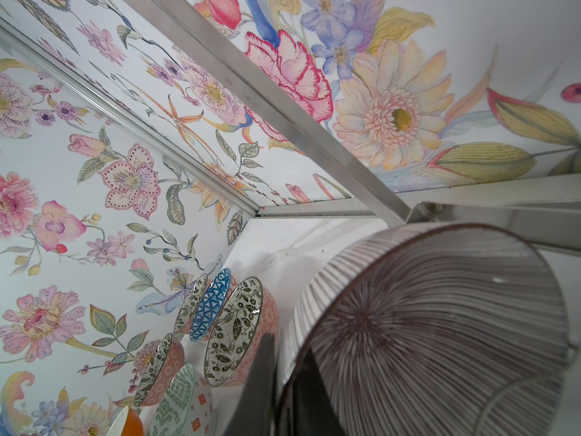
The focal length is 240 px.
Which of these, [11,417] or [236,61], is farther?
[11,417]

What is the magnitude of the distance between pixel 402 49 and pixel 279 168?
285 mm

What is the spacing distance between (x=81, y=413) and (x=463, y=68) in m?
0.902

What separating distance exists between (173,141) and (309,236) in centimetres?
46.7

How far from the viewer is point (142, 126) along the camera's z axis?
23.38 inches

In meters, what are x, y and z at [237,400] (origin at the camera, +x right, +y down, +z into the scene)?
(-0.067, 0.212, 0.312)

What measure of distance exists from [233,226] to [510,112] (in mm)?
652

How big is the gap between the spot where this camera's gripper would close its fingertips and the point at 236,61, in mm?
114

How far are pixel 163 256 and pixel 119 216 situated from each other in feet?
0.469

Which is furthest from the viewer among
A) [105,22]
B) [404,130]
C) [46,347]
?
[46,347]

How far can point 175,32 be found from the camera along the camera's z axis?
0.100 m

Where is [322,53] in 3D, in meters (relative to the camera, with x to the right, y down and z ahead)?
(0.028, -0.136, 0.209)

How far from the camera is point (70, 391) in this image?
1.848 feet

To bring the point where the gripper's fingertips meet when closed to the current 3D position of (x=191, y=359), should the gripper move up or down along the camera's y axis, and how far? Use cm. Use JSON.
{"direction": "down", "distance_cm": 22.0}

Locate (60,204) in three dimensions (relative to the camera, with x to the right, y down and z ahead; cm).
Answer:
(-53.5, -3.1, 54.2)

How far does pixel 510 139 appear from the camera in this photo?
186mm

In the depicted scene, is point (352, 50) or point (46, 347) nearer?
point (352, 50)

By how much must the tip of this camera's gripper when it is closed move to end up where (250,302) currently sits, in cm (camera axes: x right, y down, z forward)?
(-5.3, 6.5, 25.0)

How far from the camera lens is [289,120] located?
11.9 cm

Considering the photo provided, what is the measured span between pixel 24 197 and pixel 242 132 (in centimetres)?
52.9

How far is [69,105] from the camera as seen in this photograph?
0.543m

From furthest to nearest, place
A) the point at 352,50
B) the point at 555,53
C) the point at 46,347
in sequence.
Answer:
the point at 46,347, the point at 352,50, the point at 555,53

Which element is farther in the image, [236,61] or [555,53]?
[555,53]

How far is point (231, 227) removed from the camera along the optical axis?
0.728 meters

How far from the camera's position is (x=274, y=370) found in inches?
3.02

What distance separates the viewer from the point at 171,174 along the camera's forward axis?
2.130 ft

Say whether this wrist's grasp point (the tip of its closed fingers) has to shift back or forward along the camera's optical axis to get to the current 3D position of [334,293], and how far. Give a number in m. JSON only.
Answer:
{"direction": "back", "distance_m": 0.028}
